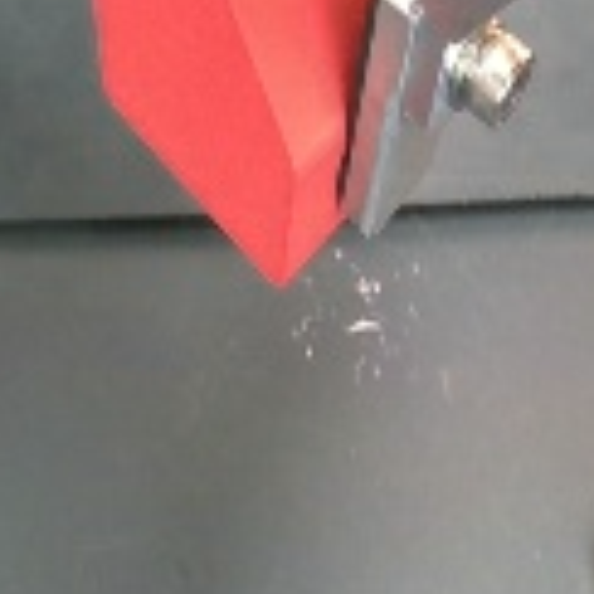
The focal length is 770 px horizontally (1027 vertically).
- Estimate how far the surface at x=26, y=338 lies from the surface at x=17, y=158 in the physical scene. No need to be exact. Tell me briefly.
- About 0.06 metres.
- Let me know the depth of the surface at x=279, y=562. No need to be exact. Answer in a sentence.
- I'd estimate 0.28 metres.
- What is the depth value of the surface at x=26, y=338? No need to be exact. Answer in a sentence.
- I'd estimate 0.31 metres.
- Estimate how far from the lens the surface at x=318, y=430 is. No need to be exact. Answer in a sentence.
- The camera is 0.31 metres from the surface at x=318, y=430.
